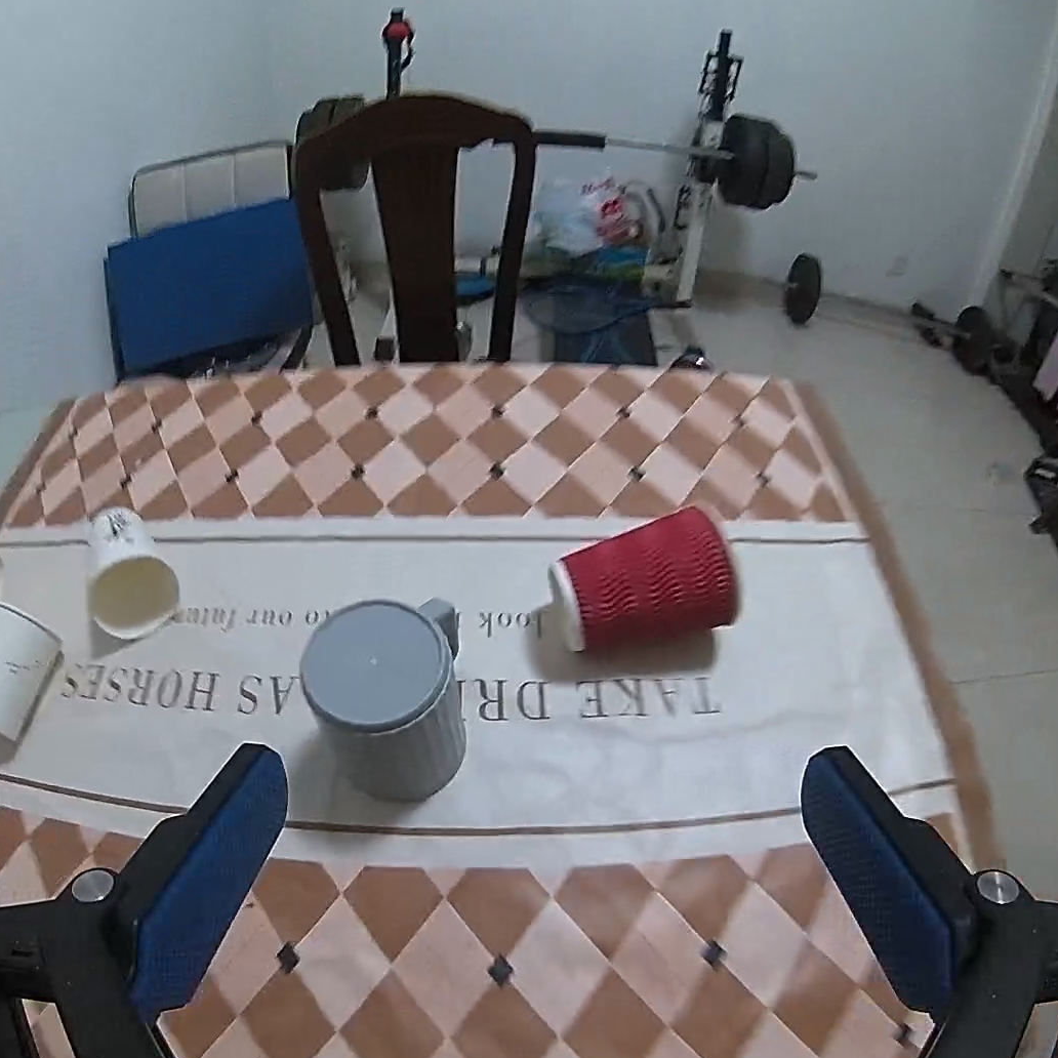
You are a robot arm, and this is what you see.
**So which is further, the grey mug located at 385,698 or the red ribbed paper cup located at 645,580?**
The red ribbed paper cup.

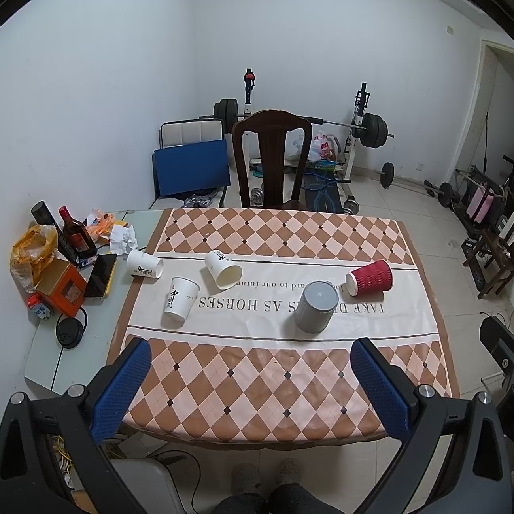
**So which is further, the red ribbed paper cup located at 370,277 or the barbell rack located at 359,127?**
The barbell rack.

